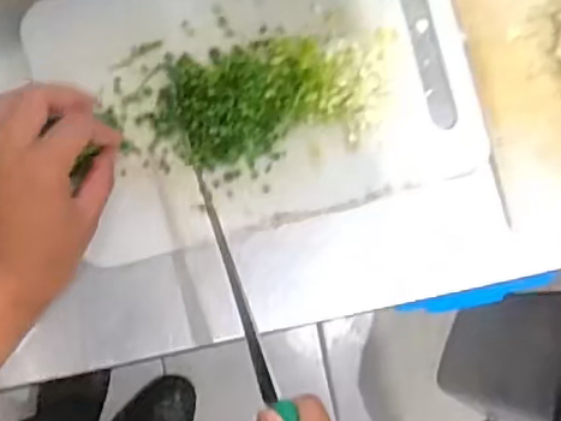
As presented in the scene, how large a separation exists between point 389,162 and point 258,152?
0.102 m

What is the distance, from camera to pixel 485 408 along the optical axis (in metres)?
1.513

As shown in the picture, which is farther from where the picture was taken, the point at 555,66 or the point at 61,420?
the point at 61,420

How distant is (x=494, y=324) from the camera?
1.475m

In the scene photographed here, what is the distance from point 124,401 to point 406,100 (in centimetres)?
88.6

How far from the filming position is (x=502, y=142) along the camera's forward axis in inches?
24.05

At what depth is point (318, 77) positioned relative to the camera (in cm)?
57.1

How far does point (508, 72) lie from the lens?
610 millimetres

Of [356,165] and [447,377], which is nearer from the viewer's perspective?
[356,165]

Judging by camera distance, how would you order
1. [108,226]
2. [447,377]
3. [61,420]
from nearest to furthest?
[108,226] < [61,420] < [447,377]

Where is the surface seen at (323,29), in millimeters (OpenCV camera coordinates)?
(32, -137, 588)

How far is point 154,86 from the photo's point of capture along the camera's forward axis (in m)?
0.550

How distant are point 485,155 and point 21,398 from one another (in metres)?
1.011

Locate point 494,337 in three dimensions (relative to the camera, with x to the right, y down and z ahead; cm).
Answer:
(40.2, 24.0, 147.9)

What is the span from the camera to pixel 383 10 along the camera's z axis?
59.8 centimetres

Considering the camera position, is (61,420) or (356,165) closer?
(356,165)

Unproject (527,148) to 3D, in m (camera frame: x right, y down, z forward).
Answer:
(0.193, -0.048, 0.619)

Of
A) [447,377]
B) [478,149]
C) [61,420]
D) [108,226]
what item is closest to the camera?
[108,226]

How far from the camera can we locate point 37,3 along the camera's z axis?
0.534m

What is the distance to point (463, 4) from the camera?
2.004ft

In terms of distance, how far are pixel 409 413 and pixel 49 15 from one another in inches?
43.08

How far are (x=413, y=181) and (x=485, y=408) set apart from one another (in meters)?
1.047

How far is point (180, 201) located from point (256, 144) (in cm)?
7.0
